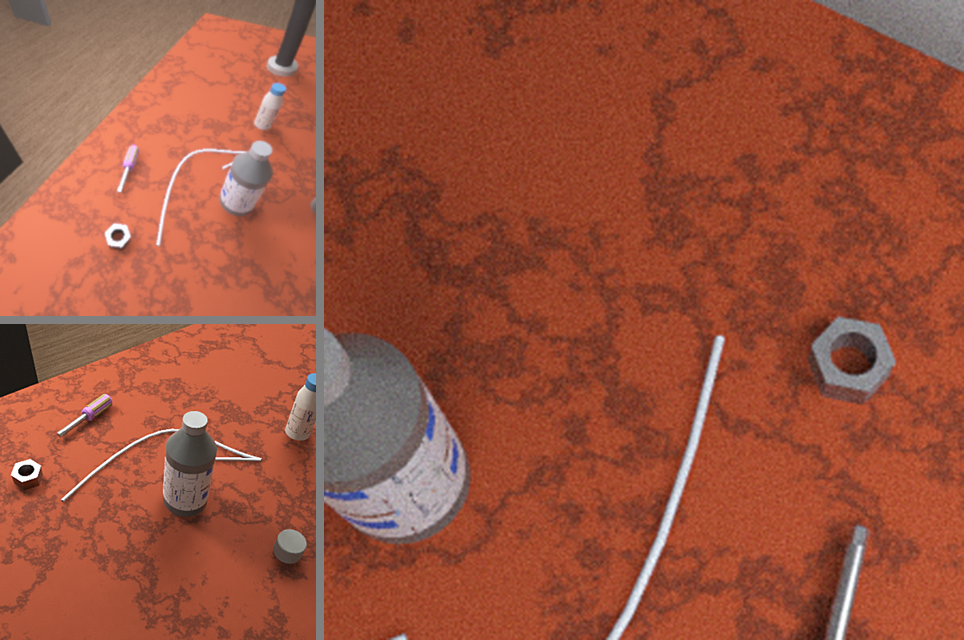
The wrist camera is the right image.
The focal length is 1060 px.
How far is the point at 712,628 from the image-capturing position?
1.671ft

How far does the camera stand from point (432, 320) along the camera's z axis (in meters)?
0.586

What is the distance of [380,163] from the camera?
631 mm

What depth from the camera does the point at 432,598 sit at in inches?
20.54

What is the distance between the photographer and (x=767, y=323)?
1.893 ft

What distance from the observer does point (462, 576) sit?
1.724 ft

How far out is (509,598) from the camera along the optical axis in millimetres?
520
